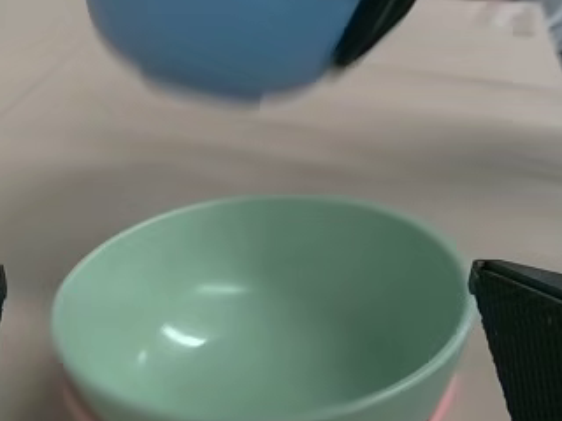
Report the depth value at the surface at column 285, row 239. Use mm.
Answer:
286 mm.
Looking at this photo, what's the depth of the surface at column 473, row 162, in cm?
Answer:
46.1 cm.
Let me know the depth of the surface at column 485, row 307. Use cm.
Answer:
10.6 cm.
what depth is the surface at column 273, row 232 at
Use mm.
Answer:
286 mm.
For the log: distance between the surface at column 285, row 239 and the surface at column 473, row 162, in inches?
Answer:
8.5 in.
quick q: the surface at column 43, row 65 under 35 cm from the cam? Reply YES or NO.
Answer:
NO.
